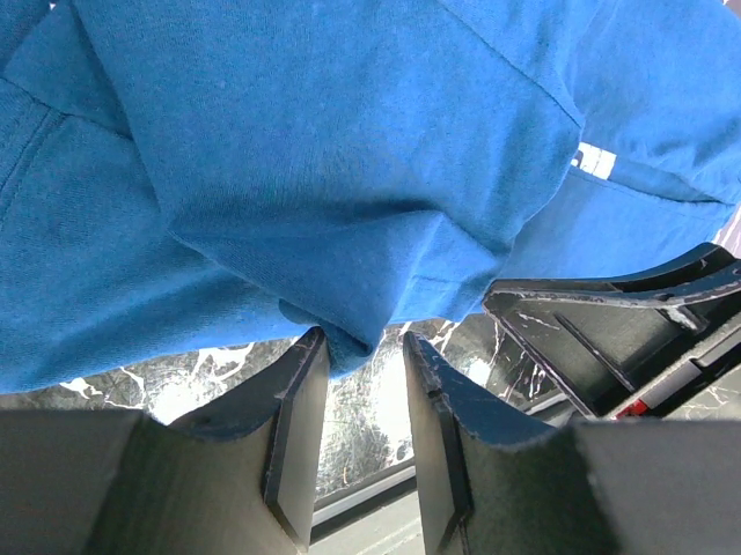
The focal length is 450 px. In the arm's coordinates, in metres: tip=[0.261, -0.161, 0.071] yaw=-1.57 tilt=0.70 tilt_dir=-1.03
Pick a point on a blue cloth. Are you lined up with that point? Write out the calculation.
Blue cloth: at (229, 172)
Where the gripper would land if lowered straight down: (349, 325)
Offset right in the picture: about -0.022 m
Offset up in the picture: about 0.049 m
Picture right, in the arm's axes = (cos(yaw), sin(yaw)) = (cos(-1.57), sin(-1.57)) = (0.001, -1.000)
Picture up, in the arm's axes = (-sin(yaw), cos(yaw)) = (1.000, 0.001)
Move = offset right * picture right + offset up * picture up = -0.022 * (0.001, -1.000) + 0.049 * (1.000, 0.001) = (0.049, 0.022) m
New position = tip + move = (0.261, -0.161) + (0.049, 0.022) = (0.310, -0.139) m
Distance to move = sqrt(0.049^2 + 0.022^2) = 0.054 m
Lined up (within 0.02 m)? 0.054 >= 0.02, so no
